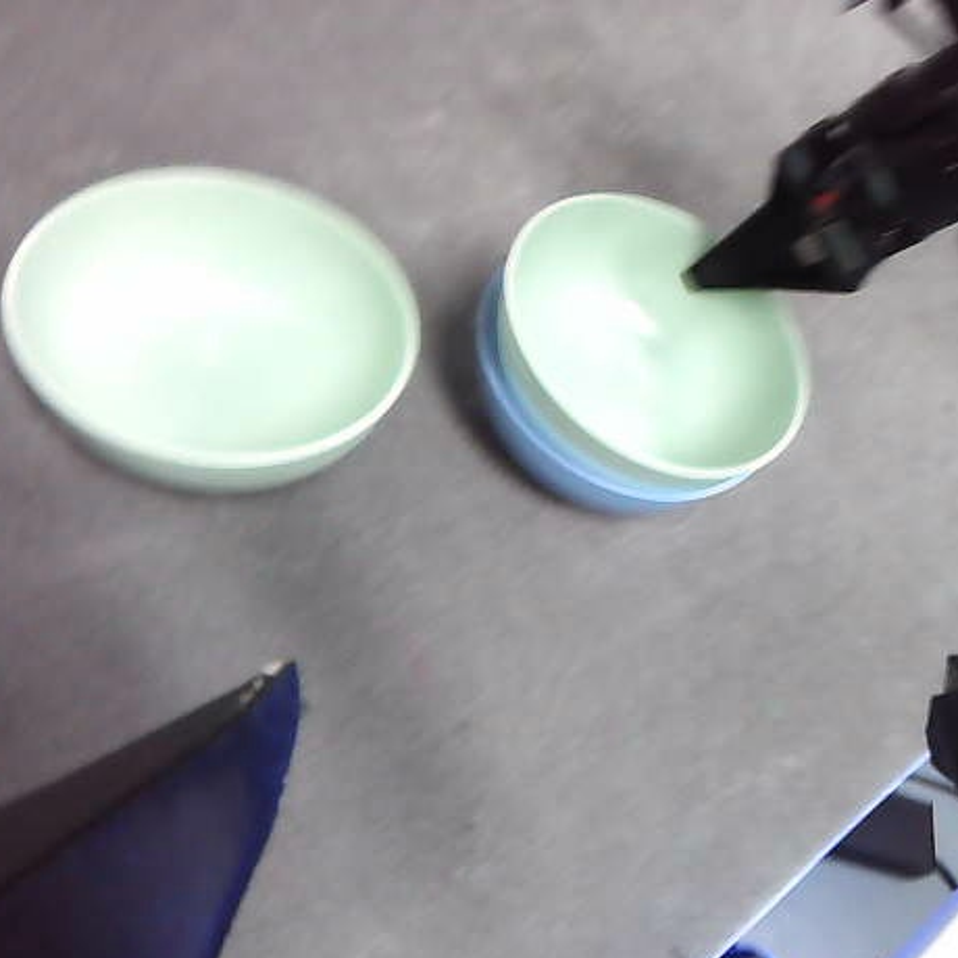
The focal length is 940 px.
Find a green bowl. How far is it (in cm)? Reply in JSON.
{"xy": [215, 323], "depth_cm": 39.7}
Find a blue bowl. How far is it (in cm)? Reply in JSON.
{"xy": [548, 459], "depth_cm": 38.7}
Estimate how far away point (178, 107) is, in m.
0.464
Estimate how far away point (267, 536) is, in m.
0.368
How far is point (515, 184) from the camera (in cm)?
52.3
